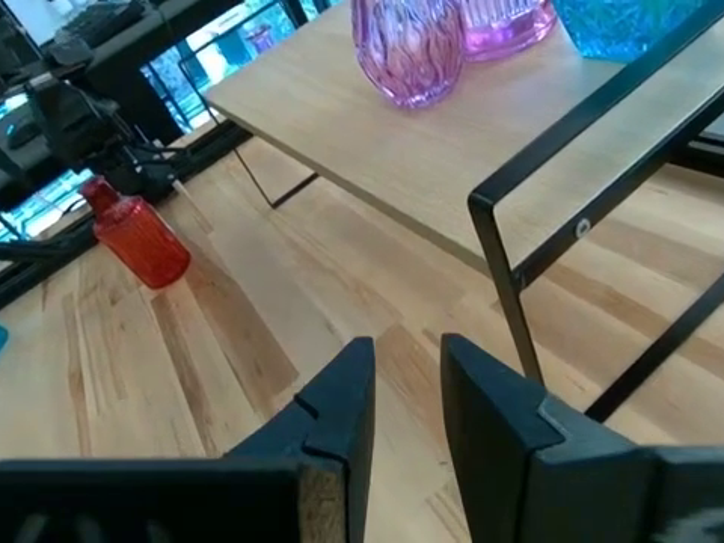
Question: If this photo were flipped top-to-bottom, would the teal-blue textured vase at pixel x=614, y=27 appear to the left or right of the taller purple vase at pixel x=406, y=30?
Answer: right

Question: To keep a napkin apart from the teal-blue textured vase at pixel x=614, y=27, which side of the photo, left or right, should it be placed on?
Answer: left

